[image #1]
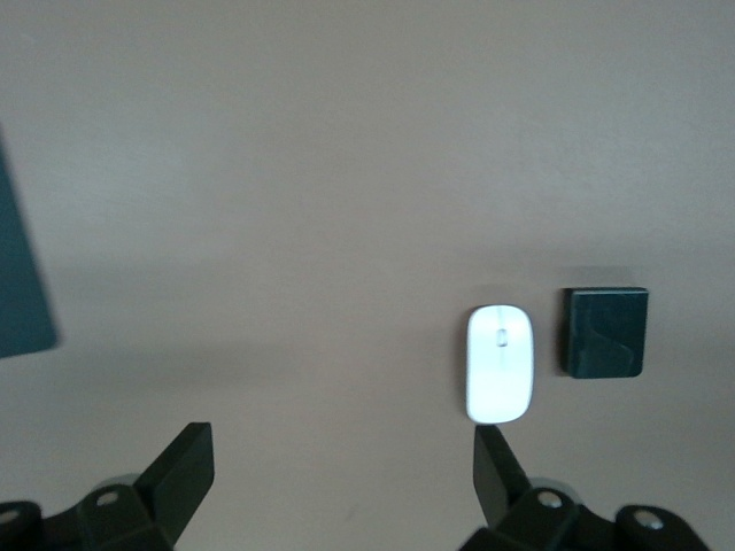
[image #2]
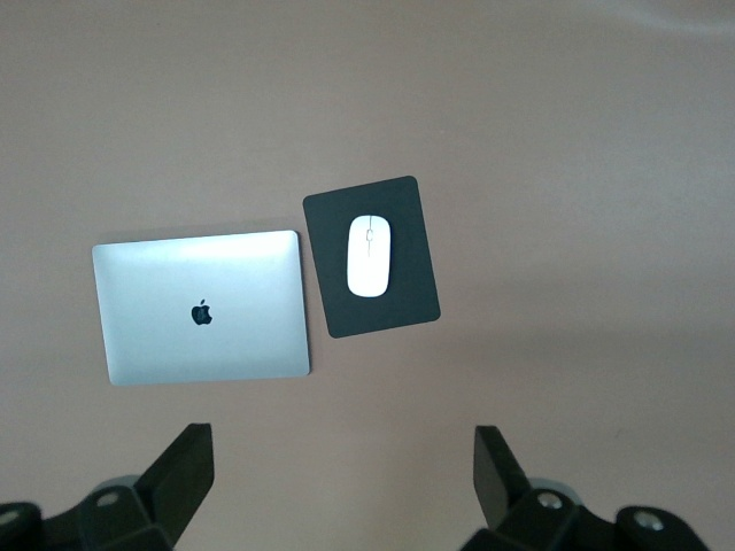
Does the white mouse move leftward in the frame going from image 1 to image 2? Yes
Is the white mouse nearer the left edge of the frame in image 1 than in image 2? No
